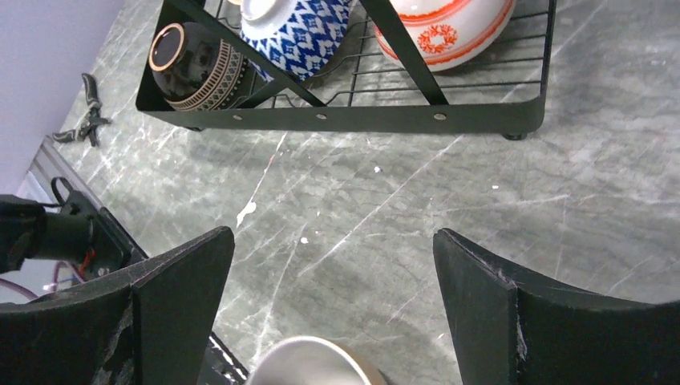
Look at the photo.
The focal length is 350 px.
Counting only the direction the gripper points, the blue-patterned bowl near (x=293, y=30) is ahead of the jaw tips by 21.9 cm.
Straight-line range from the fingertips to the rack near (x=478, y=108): 12.8 cm.
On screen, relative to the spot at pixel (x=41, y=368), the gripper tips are higher.
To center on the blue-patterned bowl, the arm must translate left.
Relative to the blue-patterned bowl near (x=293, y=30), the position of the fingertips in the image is lower.
